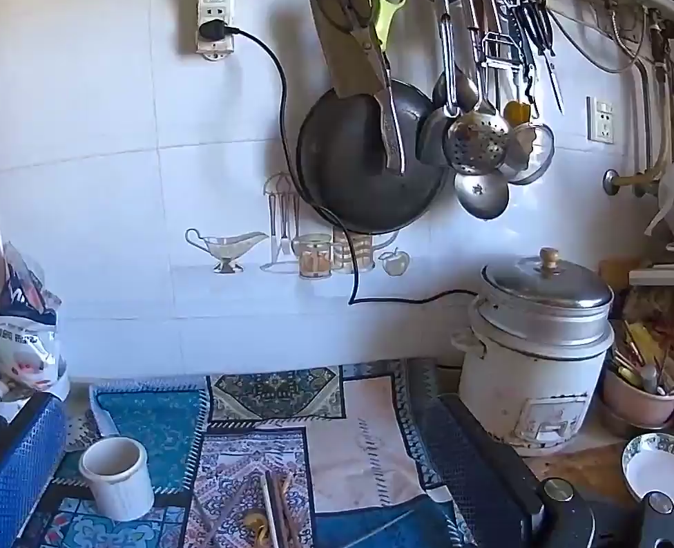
The surface at (159, 193) has a depth from the camera of 63.8 cm.
From where the picture was taken, the cup at pixel (117, 478) is about 42.8 cm away.
Measured from the camera, the farther of the surface at (541, 102) and the rice cooker at pixel (538, 354) is the surface at (541, 102).
Between the surface at (434, 77) and the surface at (392, 109), the one closer to the camera is the surface at (392, 109).
From where the picture was taken, the surface at (115, 159) is about 60.9 cm away.
